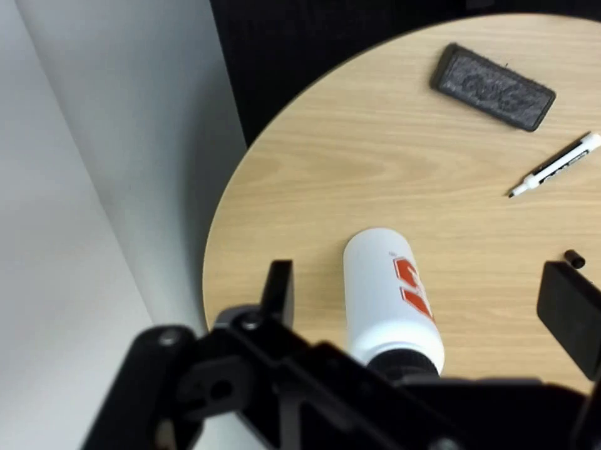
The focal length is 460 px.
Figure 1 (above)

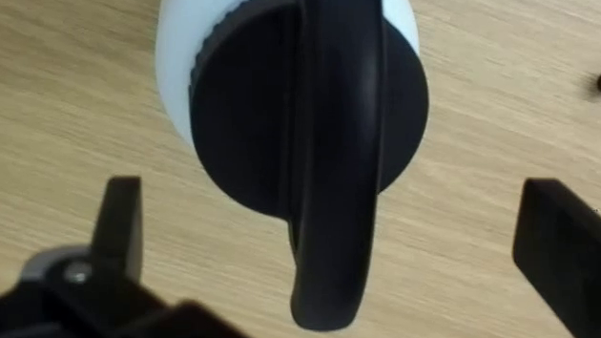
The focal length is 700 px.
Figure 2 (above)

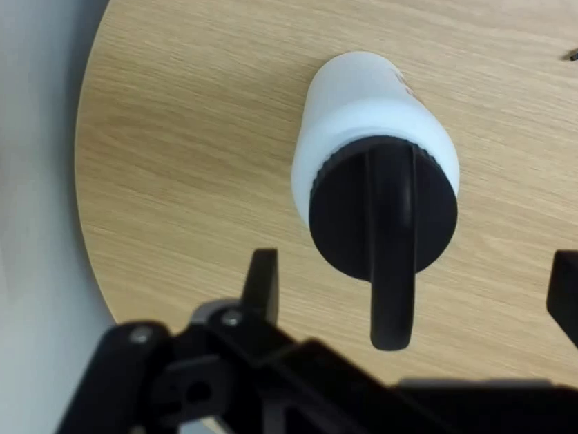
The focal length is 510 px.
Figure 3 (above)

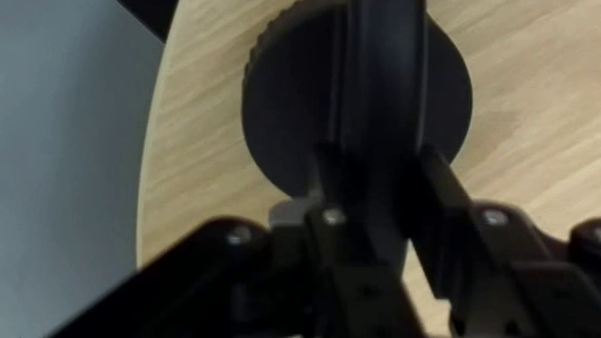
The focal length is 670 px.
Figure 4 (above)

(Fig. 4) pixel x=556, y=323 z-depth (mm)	95
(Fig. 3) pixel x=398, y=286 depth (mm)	186
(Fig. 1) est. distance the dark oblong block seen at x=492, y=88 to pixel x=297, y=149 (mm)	223
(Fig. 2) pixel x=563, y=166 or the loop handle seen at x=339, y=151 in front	loop handle seen at x=339, y=151
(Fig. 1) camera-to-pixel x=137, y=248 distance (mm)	528
